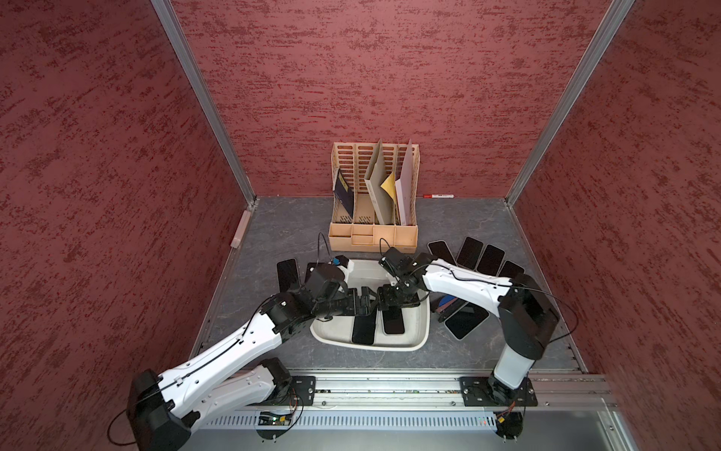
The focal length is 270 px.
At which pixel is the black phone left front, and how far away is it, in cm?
(288, 269), 99.7 cm
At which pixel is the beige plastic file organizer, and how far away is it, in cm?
(375, 187), 91.6 cm
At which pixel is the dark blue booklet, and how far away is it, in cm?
(343, 191), 113.8 cm
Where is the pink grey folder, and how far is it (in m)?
(404, 205), 0.959 m
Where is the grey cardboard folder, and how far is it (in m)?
(385, 203), 1.029 m
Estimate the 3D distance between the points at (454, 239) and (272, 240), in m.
0.73
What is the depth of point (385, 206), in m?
1.04
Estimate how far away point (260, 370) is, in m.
0.64
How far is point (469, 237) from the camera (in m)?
1.10
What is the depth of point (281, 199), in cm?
122.8
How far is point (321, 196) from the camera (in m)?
1.25
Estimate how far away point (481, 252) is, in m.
1.04
